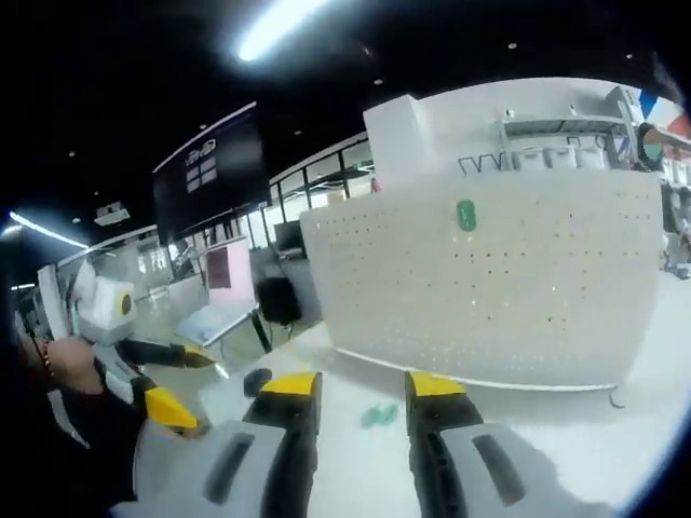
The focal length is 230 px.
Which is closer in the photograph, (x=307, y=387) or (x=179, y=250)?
(x=307, y=387)

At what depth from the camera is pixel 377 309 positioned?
0.45m

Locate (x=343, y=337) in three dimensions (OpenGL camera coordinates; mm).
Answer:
(-41, -178, -544)

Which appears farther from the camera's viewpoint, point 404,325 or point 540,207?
point 404,325

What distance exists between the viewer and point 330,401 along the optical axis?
393 millimetres

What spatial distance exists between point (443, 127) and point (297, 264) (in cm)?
247.8

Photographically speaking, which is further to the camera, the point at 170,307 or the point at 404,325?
the point at 170,307

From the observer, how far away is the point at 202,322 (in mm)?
644

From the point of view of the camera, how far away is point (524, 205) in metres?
0.24

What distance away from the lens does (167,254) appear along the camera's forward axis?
3.98 metres

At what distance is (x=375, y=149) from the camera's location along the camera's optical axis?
276.4 cm

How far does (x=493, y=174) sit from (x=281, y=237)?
10.123 feet

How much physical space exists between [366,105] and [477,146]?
5.117ft

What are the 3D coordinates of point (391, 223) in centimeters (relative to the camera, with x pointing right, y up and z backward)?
(5.1, 6.9, -37.6)

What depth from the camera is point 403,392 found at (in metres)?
0.39

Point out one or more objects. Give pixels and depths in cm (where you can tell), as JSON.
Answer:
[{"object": "small green plastic hook", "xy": [465, 215], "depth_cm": 29.7}, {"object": "white table", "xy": [583, 414]}, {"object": "white perforated pegboard panel", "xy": [507, 286], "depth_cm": 28.5}]

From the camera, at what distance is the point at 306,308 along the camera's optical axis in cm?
272.3

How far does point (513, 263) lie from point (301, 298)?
264.7 centimetres
